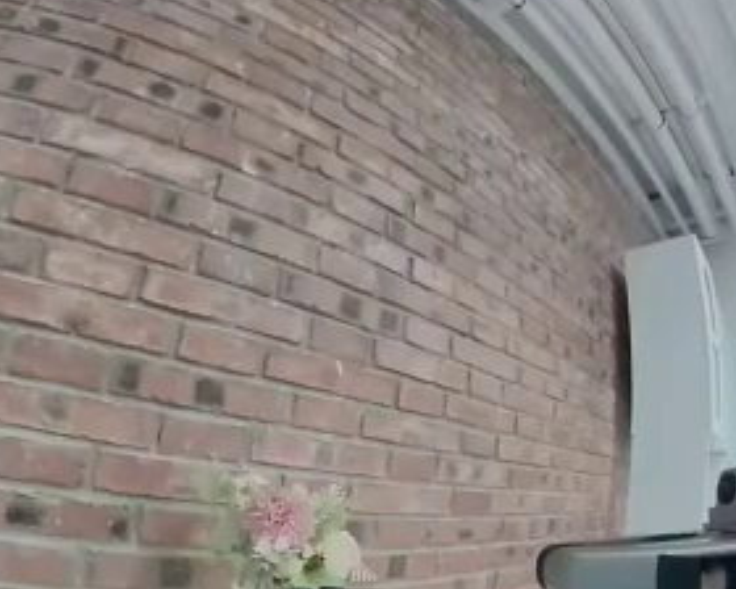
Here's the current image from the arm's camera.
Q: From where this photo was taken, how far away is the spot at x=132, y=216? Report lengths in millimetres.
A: 482 mm
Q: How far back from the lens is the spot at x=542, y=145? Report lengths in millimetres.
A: 1361 mm
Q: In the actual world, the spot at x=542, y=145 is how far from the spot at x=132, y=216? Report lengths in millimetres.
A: 1325 mm
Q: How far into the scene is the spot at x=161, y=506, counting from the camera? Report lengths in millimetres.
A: 395 mm
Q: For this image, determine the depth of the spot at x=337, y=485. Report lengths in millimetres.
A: 556 mm
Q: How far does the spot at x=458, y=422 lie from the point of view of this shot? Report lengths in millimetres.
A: 758 mm
